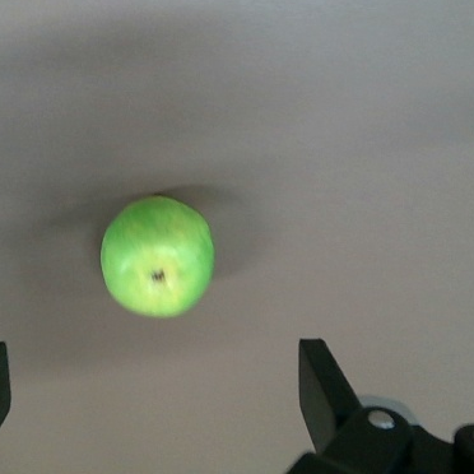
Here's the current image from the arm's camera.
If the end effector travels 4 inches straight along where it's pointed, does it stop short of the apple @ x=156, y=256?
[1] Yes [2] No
[1]
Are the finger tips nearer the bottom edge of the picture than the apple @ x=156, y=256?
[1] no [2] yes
[2]
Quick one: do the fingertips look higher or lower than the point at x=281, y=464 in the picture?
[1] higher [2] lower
[1]
